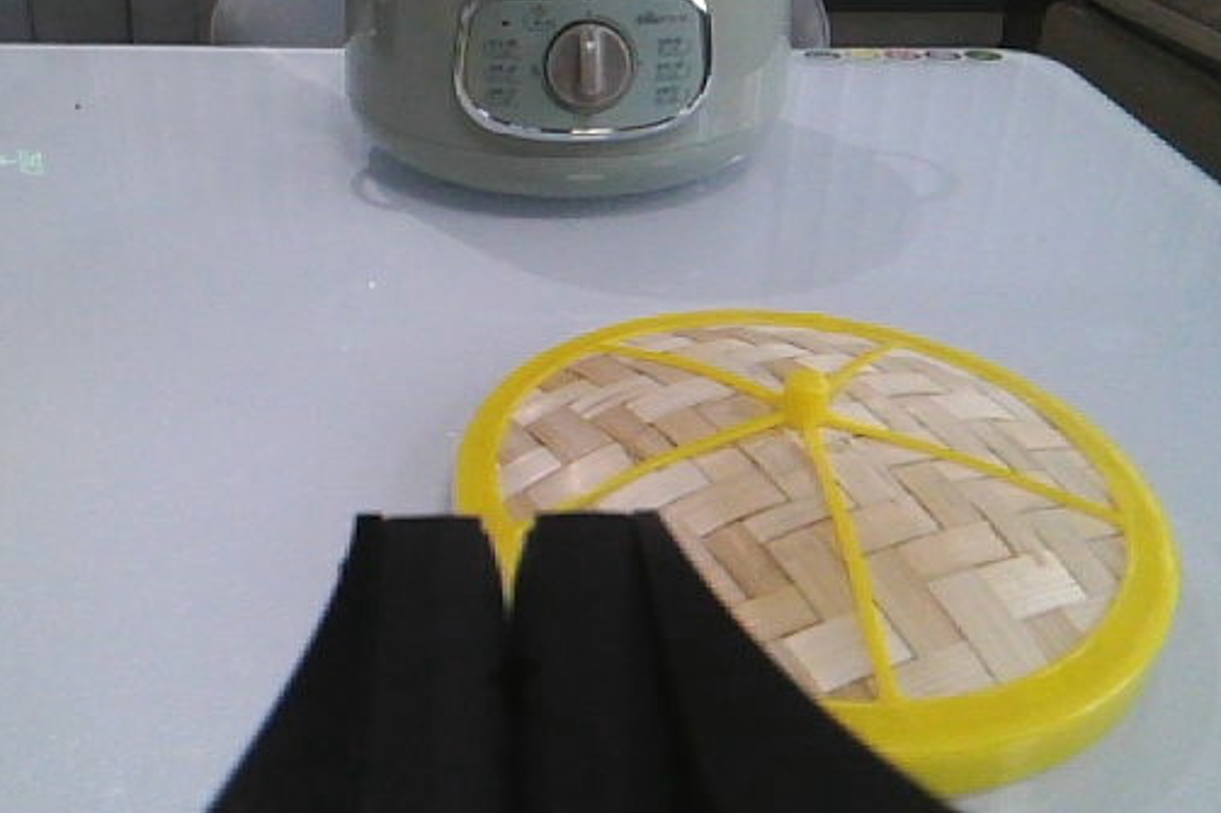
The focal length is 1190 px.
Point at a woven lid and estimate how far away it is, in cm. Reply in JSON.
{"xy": [930, 539], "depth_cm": 34.0}
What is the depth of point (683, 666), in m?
0.087
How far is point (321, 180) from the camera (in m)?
0.655
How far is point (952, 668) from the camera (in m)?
0.310
